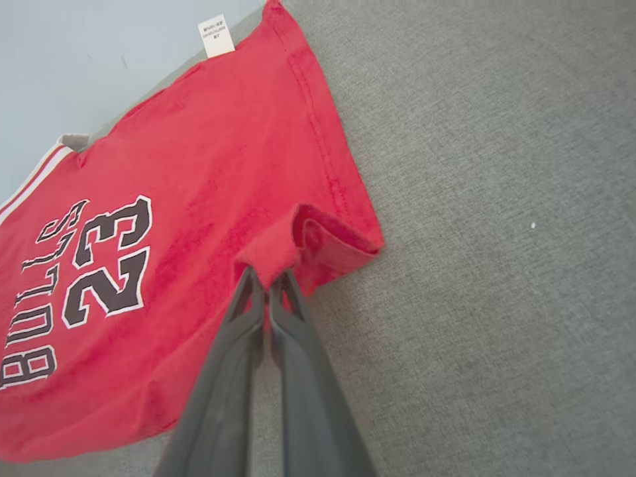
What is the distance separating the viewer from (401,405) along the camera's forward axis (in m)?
0.13

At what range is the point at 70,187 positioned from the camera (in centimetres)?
29.5

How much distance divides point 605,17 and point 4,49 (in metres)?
0.65

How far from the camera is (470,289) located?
0.446 feet

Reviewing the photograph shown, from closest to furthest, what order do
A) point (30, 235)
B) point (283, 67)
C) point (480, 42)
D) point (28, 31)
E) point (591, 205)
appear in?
point (591, 205) < point (480, 42) < point (283, 67) < point (30, 235) < point (28, 31)

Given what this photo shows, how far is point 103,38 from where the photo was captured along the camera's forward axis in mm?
444

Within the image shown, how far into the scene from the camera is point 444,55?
7.69 inches

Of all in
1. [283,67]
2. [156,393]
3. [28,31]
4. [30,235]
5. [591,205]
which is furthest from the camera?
[28,31]

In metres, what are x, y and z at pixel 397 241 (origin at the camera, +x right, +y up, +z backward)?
(0.036, -0.002, -0.154)

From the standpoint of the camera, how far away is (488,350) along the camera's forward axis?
12.5 cm

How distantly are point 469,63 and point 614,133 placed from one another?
0.253 feet

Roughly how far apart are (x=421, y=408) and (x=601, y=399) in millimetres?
57

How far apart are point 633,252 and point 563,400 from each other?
59 millimetres

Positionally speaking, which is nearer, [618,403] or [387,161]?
[618,403]

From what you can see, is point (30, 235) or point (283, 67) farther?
point (30, 235)

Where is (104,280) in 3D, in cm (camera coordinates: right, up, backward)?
(-14.8, -2.9, -20.7)

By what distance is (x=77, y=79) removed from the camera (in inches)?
18.43

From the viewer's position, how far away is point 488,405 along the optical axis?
4.65 inches

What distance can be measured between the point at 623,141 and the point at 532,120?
34 millimetres

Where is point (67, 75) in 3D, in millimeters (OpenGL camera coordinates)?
(-380, 251, -459)

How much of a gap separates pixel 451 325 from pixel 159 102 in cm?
30.5

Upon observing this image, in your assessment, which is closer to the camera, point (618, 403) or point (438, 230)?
point (618, 403)

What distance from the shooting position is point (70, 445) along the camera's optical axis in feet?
0.54
